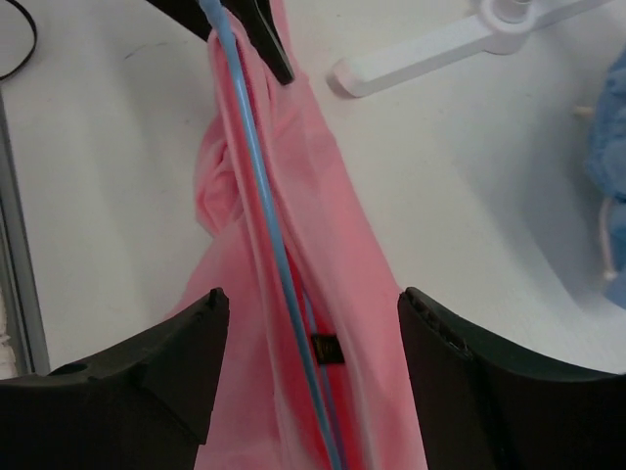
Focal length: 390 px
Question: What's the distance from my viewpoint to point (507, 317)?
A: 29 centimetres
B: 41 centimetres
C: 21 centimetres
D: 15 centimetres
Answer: A

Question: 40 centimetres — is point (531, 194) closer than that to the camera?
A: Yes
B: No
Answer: A

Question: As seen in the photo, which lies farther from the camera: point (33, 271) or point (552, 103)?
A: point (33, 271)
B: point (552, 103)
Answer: B

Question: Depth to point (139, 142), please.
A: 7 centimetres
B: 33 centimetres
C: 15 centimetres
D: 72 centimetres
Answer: B

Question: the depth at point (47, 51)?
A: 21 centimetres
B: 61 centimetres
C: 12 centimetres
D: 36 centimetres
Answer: D

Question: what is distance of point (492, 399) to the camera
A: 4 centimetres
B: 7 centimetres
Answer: B

